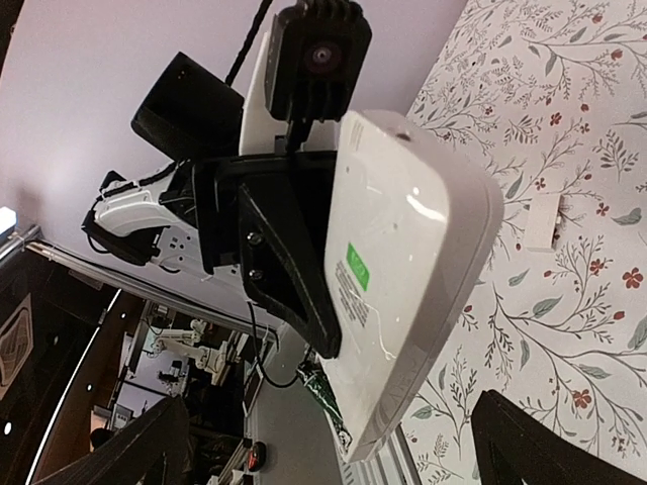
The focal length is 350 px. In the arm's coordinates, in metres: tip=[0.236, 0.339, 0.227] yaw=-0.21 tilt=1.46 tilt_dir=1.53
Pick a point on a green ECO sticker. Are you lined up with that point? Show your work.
Green ECO sticker: pixel (356, 263)
Spot straight below the gripper: (365, 427)
Gap right in the image ≈ 0.035 m, ignoring height (the point only appears left of the landing spot because of the viewpoint)
Gap up in the image ≈ 0.028 m
Image right, in the arm's axes = (cos(yaw), sin(yaw)) = (cos(-0.21), sin(-0.21)) = (0.978, -0.208)
Image up, in the arm's axes = (-sin(yaw), cos(yaw)) = (0.208, 0.978)
Move = gap right · image right + gap up · image up = 0.035 · (0.978, -0.208) + 0.028 · (0.208, 0.978) = (0.040, 0.020) m
Target = tip + move = (0.236, 0.339) + (0.040, 0.020) = (0.276, 0.359) m
Length of the move = √(0.040² + 0.020²) = 0.045 m
Lined up (within 0.02 m)? 0.045 ≥ 0.02, so no
